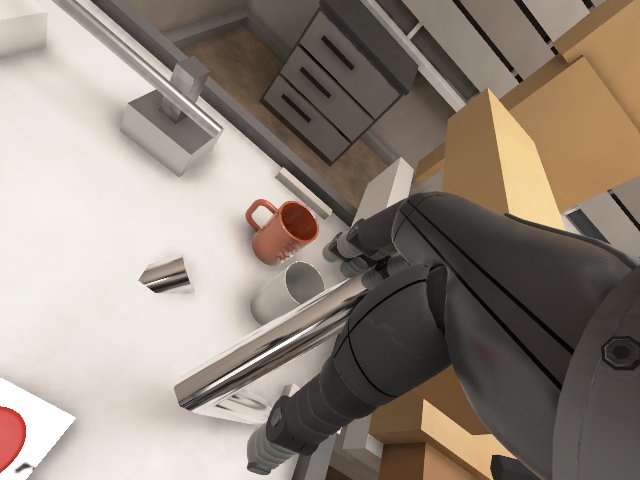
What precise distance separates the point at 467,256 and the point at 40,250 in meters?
0.474

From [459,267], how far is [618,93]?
1.164m

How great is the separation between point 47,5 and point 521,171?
0.818 m

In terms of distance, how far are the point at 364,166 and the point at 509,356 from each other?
277.8cm

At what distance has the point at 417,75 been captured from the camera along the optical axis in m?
2.521

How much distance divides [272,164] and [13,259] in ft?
1.476

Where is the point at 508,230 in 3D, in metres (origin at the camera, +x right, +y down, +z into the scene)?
(0.041, -0.002, 0.071)

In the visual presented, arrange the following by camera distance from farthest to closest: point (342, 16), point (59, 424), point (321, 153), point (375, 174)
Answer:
point (375, 174) → point (321, 153) → point (342, 16) → point (59, 424)

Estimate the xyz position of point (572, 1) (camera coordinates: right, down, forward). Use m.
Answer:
(1.492, -1.409, 1.937)

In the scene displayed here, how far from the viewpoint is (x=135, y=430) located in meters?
0.359

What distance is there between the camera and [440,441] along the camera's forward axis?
65.8 cm

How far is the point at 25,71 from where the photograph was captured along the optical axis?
0.468 metres

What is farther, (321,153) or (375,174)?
(375,174)

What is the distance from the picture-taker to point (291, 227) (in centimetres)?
58.1

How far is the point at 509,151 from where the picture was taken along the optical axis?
53.4cm

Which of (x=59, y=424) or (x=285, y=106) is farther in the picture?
(x=285, y=106)

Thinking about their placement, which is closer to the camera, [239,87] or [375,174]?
[239,87]

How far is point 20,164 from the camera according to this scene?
41.0 cm

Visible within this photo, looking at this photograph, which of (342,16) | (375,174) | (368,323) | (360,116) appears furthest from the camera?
(375,174)

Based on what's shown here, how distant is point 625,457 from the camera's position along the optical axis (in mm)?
33

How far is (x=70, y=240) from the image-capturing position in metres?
0.405

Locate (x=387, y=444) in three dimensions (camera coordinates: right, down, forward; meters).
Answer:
(0.153, 0.465, 0.745)

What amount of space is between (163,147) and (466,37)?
2419 mm
